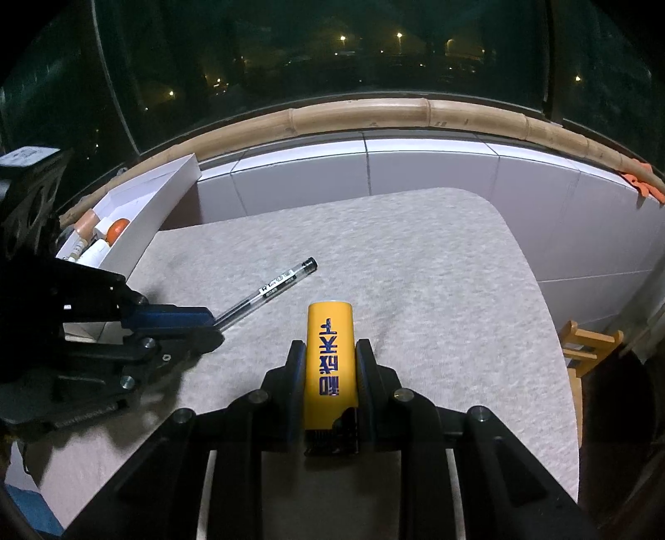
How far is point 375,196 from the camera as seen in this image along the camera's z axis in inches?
8.64

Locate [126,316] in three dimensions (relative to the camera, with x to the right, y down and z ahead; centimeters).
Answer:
(-11.9, 2.1, 11.3)

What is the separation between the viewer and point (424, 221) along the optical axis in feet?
0.621

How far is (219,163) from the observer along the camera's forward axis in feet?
1.189

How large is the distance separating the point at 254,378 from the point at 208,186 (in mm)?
332

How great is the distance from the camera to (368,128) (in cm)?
31.8

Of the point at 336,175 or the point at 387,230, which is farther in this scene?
the point at 336,175

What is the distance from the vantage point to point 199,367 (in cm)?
13.9

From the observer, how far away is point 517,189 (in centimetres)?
30.9

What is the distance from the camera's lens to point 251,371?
13.4 centimetres

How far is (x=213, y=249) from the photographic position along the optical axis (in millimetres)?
211

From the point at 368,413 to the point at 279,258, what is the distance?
0.447ft

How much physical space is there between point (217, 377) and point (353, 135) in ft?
1.149

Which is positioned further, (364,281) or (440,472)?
(364,281)

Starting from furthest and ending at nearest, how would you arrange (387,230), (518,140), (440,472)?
1. (518,140)
2. (387,230)
3. (440,472)

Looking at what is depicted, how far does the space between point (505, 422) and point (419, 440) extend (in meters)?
0.074

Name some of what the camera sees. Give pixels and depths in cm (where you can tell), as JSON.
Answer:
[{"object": "yellow lighter", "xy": [330, 353], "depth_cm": 11.7}, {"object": "white box", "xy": [166, 195], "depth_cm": 26.7}, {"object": "bamboo rail", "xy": [373, 112], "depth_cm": 29.6}, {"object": "wooden stool", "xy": [589, 345]}, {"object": "table", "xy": [436, 291], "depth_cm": 14.8}, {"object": "tiled ledge", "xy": [415, 166], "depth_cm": 31.3}]

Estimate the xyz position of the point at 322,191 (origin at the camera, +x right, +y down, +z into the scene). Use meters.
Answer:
(-0.011, -0.129, 0.354)
